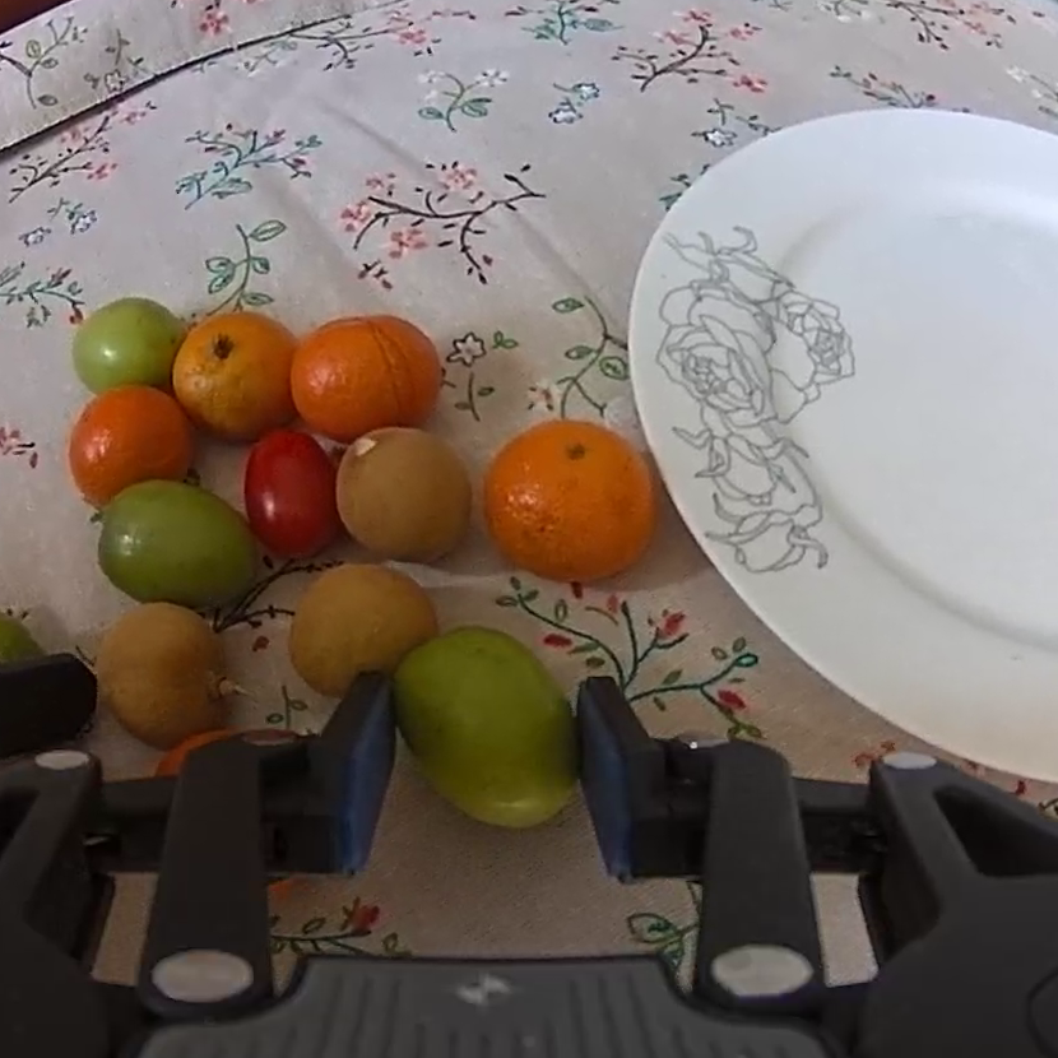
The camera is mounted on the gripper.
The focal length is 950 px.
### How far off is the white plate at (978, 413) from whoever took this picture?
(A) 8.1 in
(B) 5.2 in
(A)

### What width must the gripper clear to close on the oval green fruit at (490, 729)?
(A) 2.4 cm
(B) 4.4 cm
(A)

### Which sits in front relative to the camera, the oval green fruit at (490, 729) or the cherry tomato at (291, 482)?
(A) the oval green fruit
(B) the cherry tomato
(A)

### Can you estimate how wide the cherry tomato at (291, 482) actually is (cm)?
2.0 cm

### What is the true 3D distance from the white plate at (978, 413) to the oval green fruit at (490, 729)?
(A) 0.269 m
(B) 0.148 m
(B)

